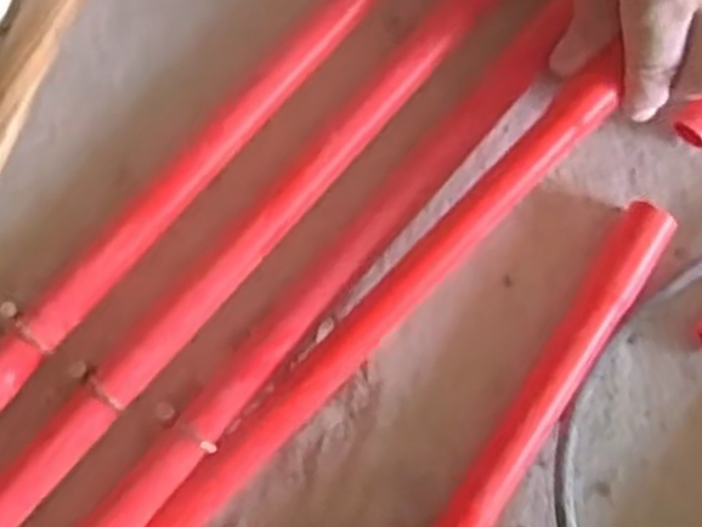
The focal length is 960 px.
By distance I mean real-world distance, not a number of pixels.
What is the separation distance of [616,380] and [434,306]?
3.54 inches

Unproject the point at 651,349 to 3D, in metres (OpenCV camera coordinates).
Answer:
(0.139, 0.039, 0.439)

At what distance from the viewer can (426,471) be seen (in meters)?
0.44

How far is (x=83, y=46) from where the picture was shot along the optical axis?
480mm

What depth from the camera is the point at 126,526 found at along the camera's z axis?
0.43 m

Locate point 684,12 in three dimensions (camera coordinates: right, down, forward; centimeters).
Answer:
(13.2, -10.0, 37.0)

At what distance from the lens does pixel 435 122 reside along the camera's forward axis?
0.45 m

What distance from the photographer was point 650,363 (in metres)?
0.44

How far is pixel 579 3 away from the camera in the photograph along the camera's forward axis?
0.41 metres

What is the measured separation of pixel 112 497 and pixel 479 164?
226 millimetres

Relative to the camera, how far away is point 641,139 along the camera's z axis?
1.487 feet

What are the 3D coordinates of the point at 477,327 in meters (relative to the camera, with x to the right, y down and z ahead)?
(0.059, 0.029, 0.447)

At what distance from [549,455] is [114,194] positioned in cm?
23.6

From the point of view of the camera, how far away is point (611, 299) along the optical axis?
0.42 meters

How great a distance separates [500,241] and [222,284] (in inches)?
5.13

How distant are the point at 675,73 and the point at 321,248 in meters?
0.18

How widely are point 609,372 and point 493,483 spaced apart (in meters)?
0.08

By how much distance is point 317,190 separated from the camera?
44.2 centimetres
